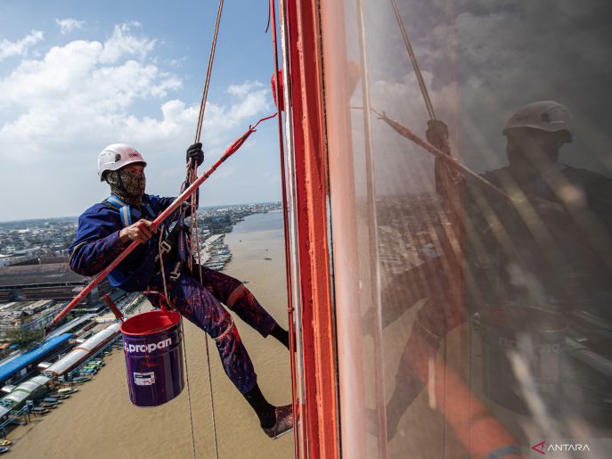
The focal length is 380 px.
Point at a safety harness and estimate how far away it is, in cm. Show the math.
Pixel: (167, 239)
Edges: (112, 193), (185, 261)
Size in the image = √((185 - 112)² + (261 - 193)²) = 100 px
True size ≈ 48.0 cm
Distance from the camera = focal length · true size / size in the image = 380 · 48.0 / 100 = 182.4 cm
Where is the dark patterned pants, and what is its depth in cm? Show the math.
Pixel: (219, 317)
Edges: (192, 270), (255, 384)
Size in the image = √((255 - 192)² + (384 - 270)²) = 130 px
True size ≈ 57.9 cm
Distance from the camera = focal length · true size / size in the image = 380 · 57.9 / 130 = 169.2 cm
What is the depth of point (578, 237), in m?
0.585
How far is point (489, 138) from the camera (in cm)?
61.9
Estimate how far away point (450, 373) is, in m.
0.723
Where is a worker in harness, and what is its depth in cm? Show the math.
Pixel: (175, 272)
Edges: (98, 157), (290, 427)
Size in the image = √((290 - 98)² + (427 - 157)²) = 331 px
True size ≈ 150.9 cm
Distance from the camera = focal length · true size / size in the image = 380 · 150.9 / 331 = 173.2 cm
